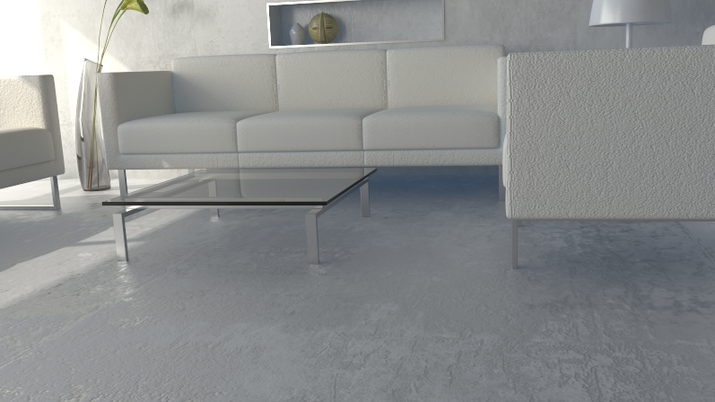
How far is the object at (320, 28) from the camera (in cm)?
424.8
